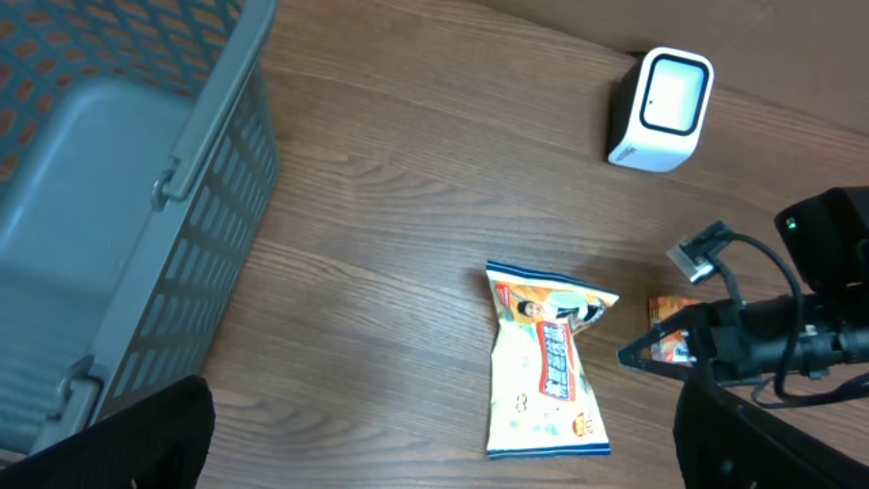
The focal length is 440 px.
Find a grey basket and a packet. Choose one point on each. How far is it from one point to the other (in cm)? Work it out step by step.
Grey basket: pixel (140, 151), depth ≈ 47.3 cm
Packet: pixel (547, 423), depth ≈ 47.6 cm
Gap in the image plane ≈ 53.0 cm
Depth gap = 47.6 - 47.3 = 0.3 cm
Total distance = sqrt(gap in the image plane^2 + depth gap^2) = sqrt(53.0^2 + 0.3^2) = 53.0 cm
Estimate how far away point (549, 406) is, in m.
0.478
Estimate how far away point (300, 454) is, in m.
0.459
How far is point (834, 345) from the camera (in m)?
0.322
